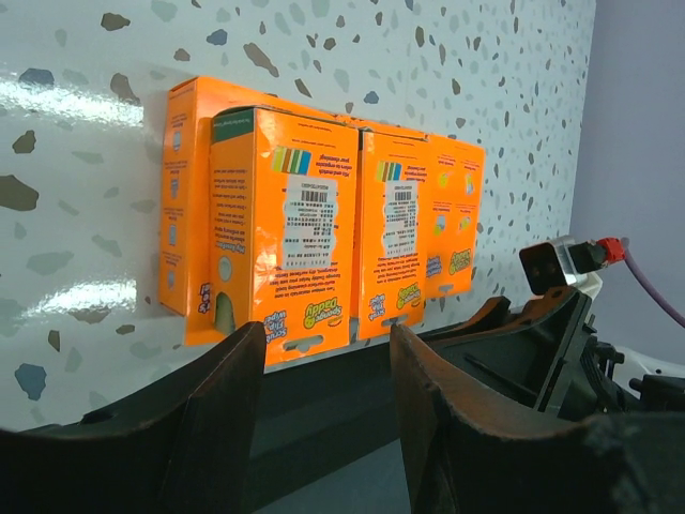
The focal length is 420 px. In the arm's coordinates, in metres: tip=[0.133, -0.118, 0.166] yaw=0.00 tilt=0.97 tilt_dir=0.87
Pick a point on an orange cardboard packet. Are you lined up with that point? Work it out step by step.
Orange cardboard packet: pixel (284, 166)
Spot straight below the gripper: (187, 278)
Gap right in the picture: about 0.032 m
Gap up in the picture: about 0.060 m
Picture right, in the arm's axes = (cos(yaw), sin(yaw)) = (cos(0.00), sin(0.00)) = (1.000, 0.000)
Picture up, in the arm's axes = (-sin(yaw), cos(yaw)) = (0.000, 1.000)
Move = gap right * picture right + gap up * picture up = 0.032 * (1.000, 0.000) + 0.060 * (0.000, 1.000) = (0.032, 0.060) m
Target = tip + move = (0.133, -0.118) + (0.032, 0.060) = (0.165, -0.058) m
Distance to move = sqrt(0.032^2 + 0.060^2) = 0.068 m
Lined up (within 0.02 m)? 0.068 >= 0.02, so no
